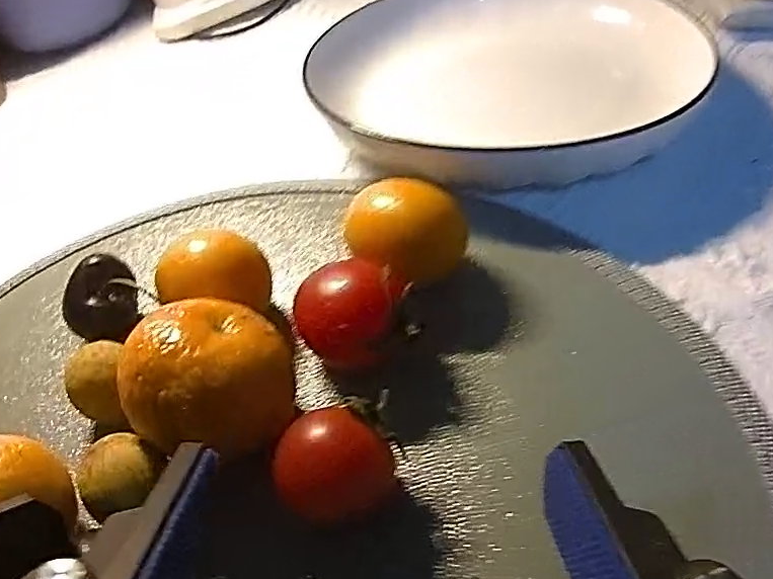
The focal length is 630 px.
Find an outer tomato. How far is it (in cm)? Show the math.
Position in the image: (330, 464)
Endpoints: (273, 480), (390, 451)
Span in the image = √((390 - 273)² + (480 - 451)²) = 121 px
True span ≈ 2.7 cm
Depth = focal length · true span / span in the image = 630 · 2.7 / 121 = 14.1 cm
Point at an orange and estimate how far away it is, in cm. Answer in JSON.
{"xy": [207, 373], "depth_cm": 13.5}
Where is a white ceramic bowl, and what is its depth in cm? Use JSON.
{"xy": [488, 80], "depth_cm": 27.1}
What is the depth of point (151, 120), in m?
0.31
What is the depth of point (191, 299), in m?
0.15
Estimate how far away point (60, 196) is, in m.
0.28
